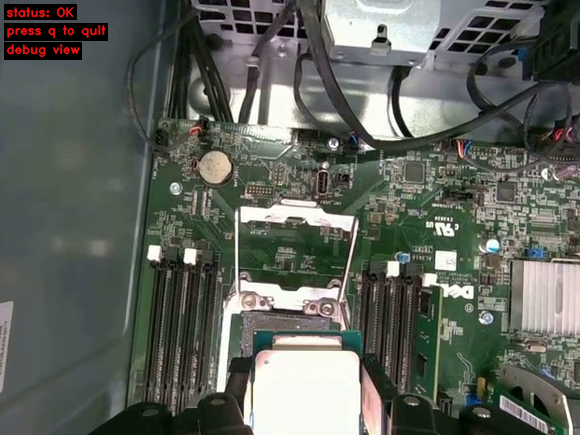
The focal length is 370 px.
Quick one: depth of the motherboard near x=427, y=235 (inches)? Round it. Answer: Roughly 9 inches.
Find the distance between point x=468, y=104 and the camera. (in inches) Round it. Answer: The camera is 10 inches from point x=468, y=104.
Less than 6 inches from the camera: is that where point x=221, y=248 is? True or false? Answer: false
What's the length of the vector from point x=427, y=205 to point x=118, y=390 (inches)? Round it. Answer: roughly 8 inches
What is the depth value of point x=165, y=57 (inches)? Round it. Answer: I'd estimate 9 inches.
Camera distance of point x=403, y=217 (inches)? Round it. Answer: Somewhere near 9 inches.
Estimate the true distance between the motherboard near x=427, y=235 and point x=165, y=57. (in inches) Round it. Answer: Roughly 8 inches.
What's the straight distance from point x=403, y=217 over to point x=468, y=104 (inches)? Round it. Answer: It comes to 4 inches.
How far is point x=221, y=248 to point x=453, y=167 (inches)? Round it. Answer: About 6 inches, straight-line.
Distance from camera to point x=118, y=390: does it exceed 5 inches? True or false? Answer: true
